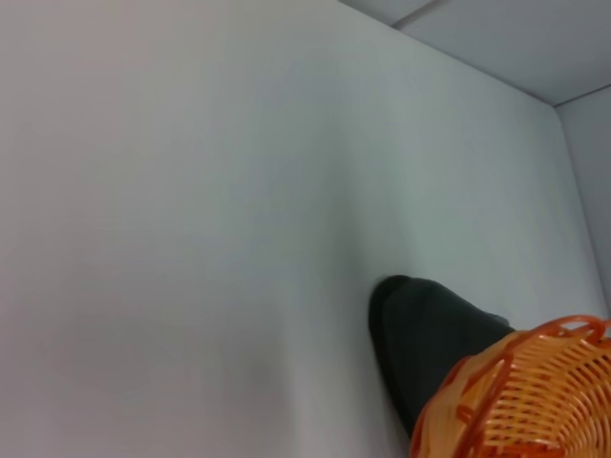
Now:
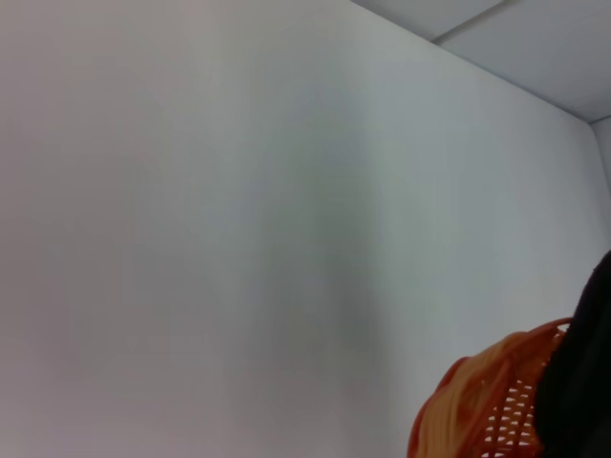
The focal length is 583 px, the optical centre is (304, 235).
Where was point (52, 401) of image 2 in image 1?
out of view
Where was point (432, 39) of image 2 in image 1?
[392, 24]
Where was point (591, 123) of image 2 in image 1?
[555, 106]
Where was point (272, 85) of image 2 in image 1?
[222, 73]
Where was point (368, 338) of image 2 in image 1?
[329, 330]
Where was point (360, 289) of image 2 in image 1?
[320, 281]
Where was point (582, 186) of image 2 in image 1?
[547, 170]
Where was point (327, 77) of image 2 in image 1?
[282, 64]
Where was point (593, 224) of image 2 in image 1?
[558, 208]
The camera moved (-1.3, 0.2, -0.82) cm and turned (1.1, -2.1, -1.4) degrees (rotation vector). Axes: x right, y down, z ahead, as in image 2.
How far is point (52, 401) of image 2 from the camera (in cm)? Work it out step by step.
In image 1: out of view, so can't triangulate
Depth by eye ≈ 23.6 cm
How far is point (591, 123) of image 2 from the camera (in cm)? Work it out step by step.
In image 1: (555, 106)
Lens distortion: small
With the camera's turn undone = (555, 106) rotated by (-1.1, 2.1, 1.4) degrees = (583, 122)
Disparity in x = 583 - 591 = -8 px, too small to triangulate
Depth by eye ≈ 74.1 cm
